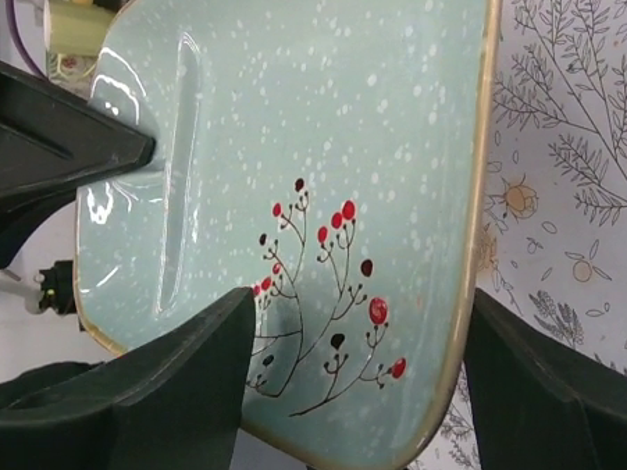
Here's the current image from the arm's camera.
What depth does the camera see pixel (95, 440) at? ~65 millimeters
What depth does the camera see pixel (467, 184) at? ~96 millimeters
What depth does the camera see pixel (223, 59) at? ~193 millimeters
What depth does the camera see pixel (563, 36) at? ~236 millimeters
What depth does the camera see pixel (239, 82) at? ~185 millimeters
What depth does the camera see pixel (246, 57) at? ~181 millimeters
